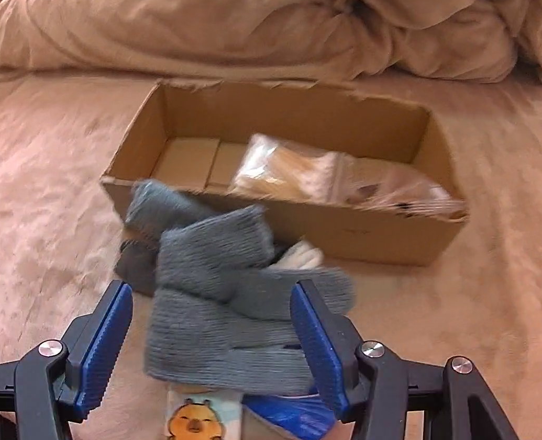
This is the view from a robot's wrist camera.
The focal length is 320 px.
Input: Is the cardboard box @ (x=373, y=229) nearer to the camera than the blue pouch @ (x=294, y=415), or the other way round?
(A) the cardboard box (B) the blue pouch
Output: (B)
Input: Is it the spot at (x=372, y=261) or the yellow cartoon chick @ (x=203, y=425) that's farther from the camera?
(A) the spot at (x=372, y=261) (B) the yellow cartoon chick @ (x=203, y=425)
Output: (A)
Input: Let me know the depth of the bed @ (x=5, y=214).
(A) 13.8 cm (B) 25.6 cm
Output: (B)
